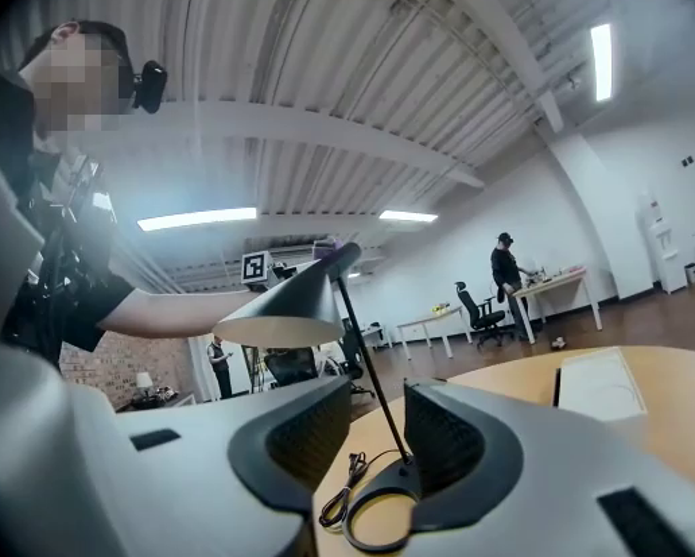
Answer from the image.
If you measured from the camera, would pixel (509,197) or pixel (450,193) be closer?
(A) pixel (509,197)
(B) pixel (450,193)
-> A
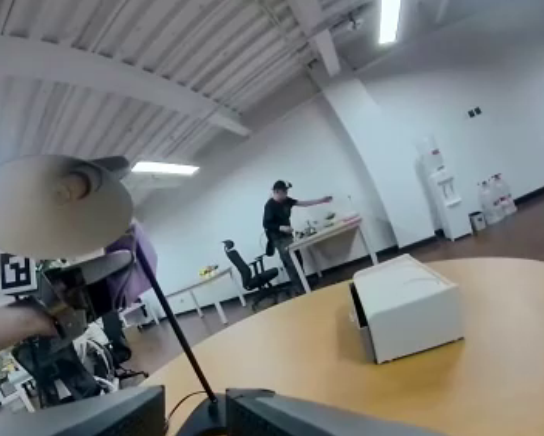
If you measured from the camera, would pixel (172,95) or pixel (203,136) be closer?
(A) pixel (203,136)
(B) pixel (172,95)
-> B
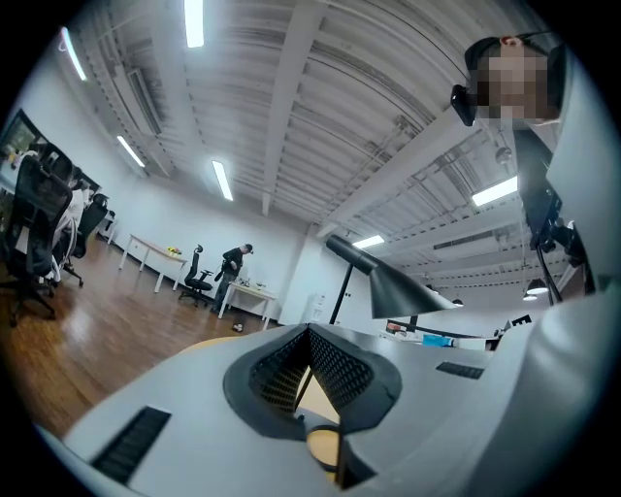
If you measured from the camera, would pixel (247,168) or pixel (277,116) be closer?
(A) pixel (277,116)
(B) pixel (247,168)
-> A
